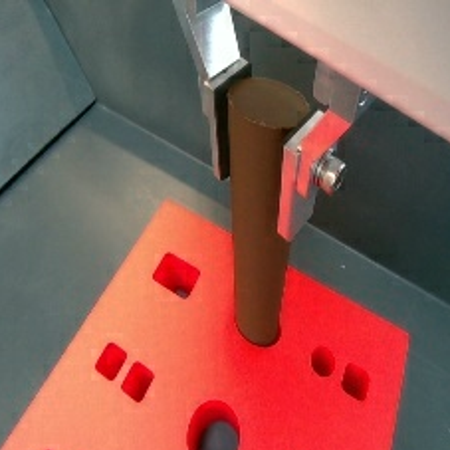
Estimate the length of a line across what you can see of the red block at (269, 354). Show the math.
Real size ≈ 25.4 cm
Opposite edges: (64, 354), (405, 354)
Size in the image = 405 - 64 = 341 px
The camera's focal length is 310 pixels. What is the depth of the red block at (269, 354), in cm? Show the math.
Depth = focal length × real size / size in the image = 310 × 25.4 / 341 = 23.1 cm
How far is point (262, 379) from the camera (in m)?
0.222
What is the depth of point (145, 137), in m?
0.405
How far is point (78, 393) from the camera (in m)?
0.216
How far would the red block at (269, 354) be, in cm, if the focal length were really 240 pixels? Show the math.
Depth = focal length × real size / size in the image = 240 × 25.4 / 341 = 17.9 cm
